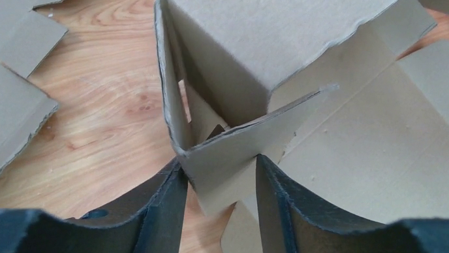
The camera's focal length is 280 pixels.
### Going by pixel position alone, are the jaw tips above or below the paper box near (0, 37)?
below

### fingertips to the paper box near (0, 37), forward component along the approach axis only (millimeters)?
146mm

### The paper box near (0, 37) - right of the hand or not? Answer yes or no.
no

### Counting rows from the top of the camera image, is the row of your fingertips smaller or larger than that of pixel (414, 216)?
smaller

